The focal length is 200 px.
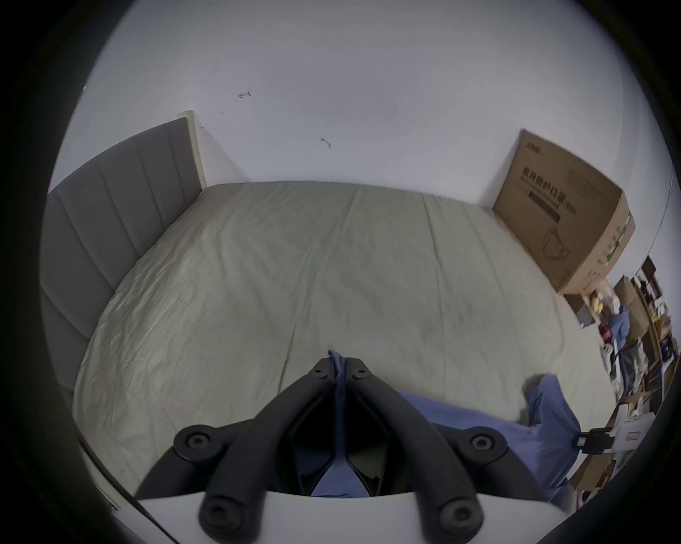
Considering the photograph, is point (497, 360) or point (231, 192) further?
point (231, 192)

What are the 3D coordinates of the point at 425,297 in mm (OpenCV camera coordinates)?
(181, 54, 406)

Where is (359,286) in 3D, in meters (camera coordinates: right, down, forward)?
(0.039, 0.029, 0.413)

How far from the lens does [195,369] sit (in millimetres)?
254

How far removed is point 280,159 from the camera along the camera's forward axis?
73.9cm

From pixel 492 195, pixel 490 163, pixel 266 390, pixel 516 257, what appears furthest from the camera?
pixel 492 195

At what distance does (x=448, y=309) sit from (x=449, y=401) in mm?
195

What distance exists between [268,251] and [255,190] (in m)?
0.412

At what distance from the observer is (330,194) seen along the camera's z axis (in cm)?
70.3

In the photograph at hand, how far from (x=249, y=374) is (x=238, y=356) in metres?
0.037

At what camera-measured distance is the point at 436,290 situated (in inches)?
16.67

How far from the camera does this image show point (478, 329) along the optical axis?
356mm

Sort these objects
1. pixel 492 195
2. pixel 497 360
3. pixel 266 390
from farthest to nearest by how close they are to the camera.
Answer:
pixel 492 195, pixel 497 360, pixel 266 390

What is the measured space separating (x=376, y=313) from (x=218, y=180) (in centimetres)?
91.9

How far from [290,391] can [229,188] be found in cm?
90.6

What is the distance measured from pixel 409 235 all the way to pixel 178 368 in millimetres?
638

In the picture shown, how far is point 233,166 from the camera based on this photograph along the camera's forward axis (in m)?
0.738

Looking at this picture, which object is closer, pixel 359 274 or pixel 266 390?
pixel 266 390

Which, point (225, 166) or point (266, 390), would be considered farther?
point (225, 166)

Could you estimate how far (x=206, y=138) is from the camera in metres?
0.620

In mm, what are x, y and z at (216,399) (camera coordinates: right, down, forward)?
(-191, 195, 230)

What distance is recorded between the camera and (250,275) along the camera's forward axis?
40.9cm

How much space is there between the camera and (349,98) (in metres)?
0.566
